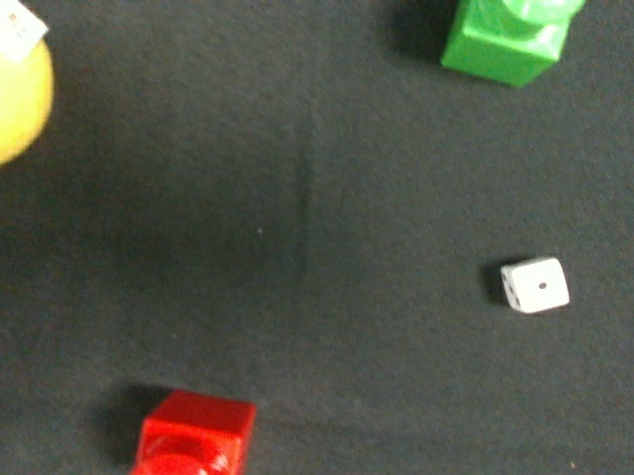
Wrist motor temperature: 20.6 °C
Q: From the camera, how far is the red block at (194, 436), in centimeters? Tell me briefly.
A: 19.1 cm or so.
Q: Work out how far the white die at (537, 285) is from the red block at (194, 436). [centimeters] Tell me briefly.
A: It's about 12.5 cm.
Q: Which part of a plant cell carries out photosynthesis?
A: The chloroplast
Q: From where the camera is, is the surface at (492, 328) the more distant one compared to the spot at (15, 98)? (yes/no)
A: Yes.
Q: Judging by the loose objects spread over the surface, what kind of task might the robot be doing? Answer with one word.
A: Picking
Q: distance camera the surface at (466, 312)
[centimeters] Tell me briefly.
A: It's 22.6 cm away.
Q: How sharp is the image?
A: Slightly blurry and grainy
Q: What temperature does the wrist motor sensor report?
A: The wrist motor temperature is 20.6 °C.
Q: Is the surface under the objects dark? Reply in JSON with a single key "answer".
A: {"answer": "yes"}
